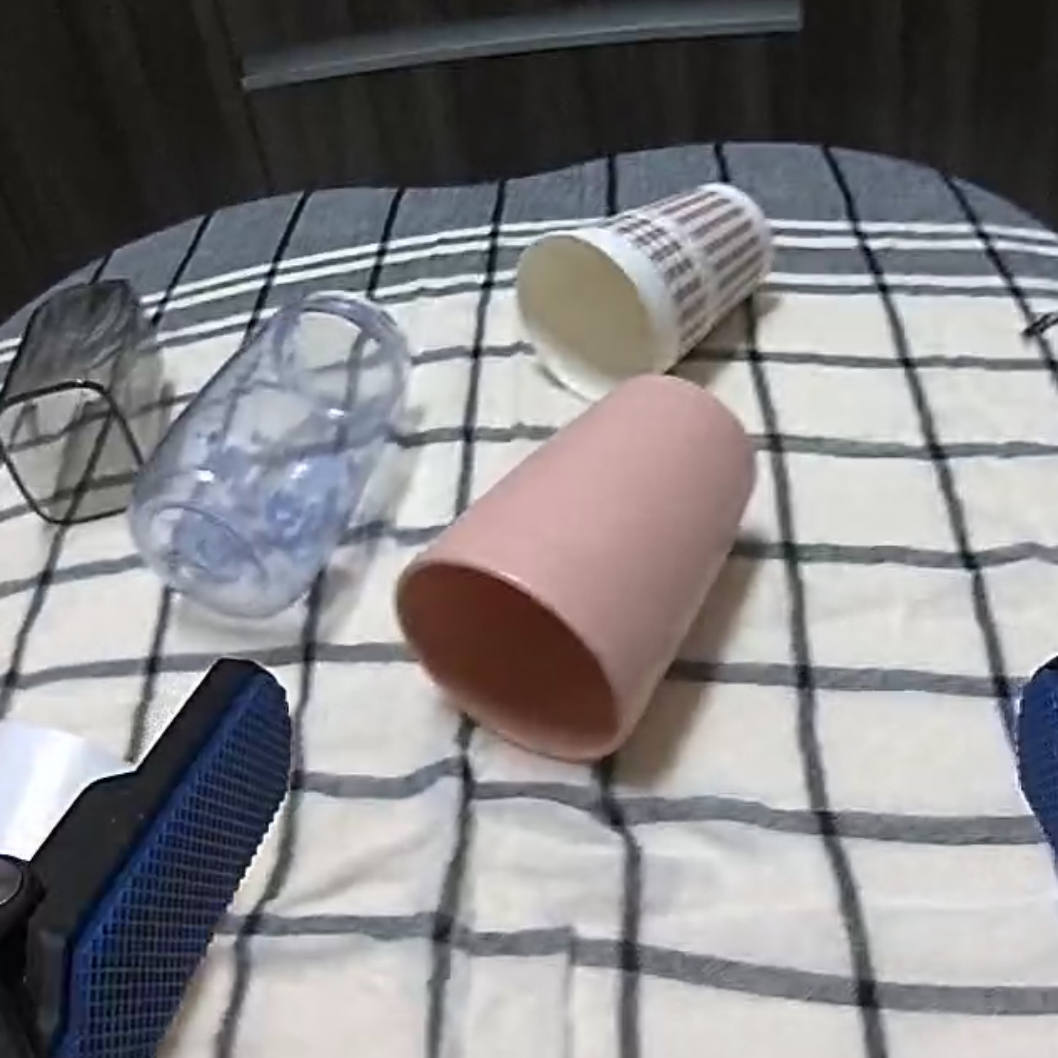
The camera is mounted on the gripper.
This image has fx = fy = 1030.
The pink cup at <539, 543> length? A rough figure will do. Write numbers in words.
five inches

Compute the norm of the vector from the pink cup at <539, 543> to the paper cup at <614, 302>. A rough figure will do. Write numbers in words.
six inches

Width of the pink cup at <539, 543> greater than 3.6 inches? (Y/N)
N

Camera-to-pink cup at <539, 543> range? A rough figure will do. Write numbers in words.
ten inches

